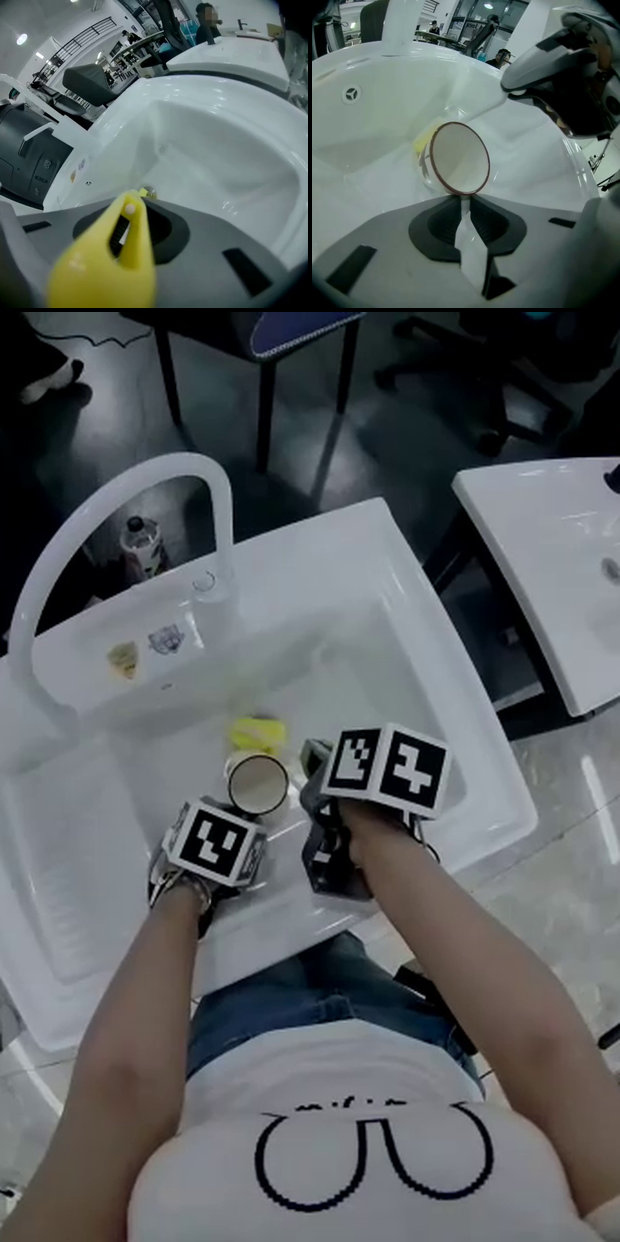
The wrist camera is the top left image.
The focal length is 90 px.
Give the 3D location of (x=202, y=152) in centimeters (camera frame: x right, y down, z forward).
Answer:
(9.7, -0.3, 17.8)

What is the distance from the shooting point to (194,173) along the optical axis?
21.8cm

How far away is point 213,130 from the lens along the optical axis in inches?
5.02

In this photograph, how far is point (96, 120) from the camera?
0.765 ft

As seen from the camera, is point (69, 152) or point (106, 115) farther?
point (69, 152)

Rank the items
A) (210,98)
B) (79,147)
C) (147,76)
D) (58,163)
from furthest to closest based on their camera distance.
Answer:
(147,76) > (58,163) > (79,147) > (210,98)

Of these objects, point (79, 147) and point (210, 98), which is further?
point (79, 147)

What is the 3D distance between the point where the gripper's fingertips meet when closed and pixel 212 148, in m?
0.151

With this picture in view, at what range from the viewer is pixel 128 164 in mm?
253

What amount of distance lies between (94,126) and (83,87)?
0.580 metres

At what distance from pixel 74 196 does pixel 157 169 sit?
27.8 centimetres

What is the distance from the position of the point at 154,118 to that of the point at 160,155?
11.4 cm

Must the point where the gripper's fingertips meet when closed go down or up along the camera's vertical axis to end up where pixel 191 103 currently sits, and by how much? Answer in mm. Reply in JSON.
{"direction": "up", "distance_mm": 133}

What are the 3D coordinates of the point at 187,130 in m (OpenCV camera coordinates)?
(0.067, -0.045, 0.175)

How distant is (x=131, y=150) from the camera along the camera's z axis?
0.779 ft

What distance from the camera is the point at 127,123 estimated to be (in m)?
0.197

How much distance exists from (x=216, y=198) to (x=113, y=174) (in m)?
0.265

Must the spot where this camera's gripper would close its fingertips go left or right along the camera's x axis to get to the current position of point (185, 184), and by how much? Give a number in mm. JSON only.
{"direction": "right", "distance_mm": 108}

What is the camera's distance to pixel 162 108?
190 mm

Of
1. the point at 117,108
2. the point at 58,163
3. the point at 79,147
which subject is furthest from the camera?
the point at 58,163

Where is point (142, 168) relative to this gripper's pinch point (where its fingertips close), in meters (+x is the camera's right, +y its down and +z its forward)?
(-0.008, -0.006, 0.178)

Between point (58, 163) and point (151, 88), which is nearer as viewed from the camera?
point (151, 88)

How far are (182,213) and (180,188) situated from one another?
0.545 feet

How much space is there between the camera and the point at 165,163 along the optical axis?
0.882ft

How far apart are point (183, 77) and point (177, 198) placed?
269mm

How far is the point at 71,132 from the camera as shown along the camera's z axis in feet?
0.473

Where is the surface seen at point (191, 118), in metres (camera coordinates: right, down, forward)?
(0.065, -0.060, 0.148)
